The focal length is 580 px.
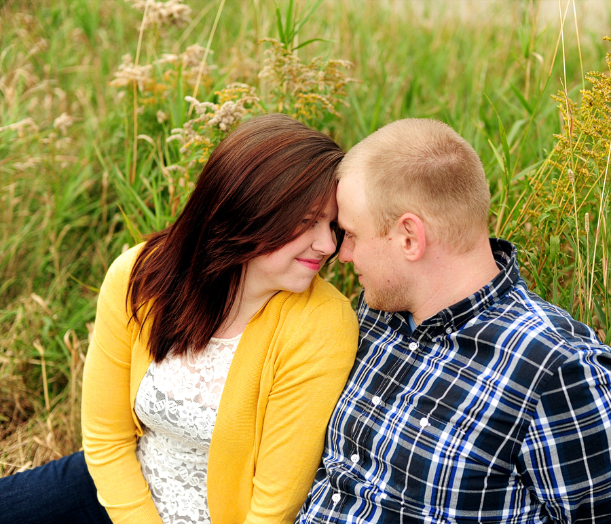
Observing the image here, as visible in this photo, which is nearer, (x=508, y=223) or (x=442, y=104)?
(x=508, y=223)

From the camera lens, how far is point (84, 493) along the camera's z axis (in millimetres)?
2066

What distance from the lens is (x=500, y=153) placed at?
2568 mm

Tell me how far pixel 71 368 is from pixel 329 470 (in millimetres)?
1411

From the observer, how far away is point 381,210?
64.9 inches

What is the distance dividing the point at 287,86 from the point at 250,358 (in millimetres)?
1199

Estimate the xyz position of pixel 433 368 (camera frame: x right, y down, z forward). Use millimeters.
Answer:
(356, 298, 1610)

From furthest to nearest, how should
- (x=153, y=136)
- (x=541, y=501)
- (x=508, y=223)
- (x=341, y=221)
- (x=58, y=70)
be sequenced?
(x=58, y=70)
(x=153, y=136)
(x=508, y=223)
(x=341, y=221)
(x=541, y=501)

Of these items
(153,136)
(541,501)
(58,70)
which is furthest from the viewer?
(58,70)

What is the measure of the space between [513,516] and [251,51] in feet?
8.89

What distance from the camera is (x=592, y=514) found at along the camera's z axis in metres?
1.39

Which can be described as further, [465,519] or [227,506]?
[227,506]

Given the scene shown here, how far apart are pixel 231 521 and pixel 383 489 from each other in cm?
59

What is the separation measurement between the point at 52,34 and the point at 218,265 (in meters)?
3.08

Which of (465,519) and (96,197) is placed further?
(96,197)

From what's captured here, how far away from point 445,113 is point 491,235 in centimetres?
85

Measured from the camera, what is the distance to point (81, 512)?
2.06 m

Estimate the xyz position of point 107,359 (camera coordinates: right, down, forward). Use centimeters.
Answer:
(-67, 33, 197)

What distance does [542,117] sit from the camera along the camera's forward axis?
8.82ft

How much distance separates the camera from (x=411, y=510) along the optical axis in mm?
1570

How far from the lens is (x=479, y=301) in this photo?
159cm

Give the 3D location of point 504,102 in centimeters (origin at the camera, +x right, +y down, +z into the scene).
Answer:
(112, -90, 325)

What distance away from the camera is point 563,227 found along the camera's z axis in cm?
188
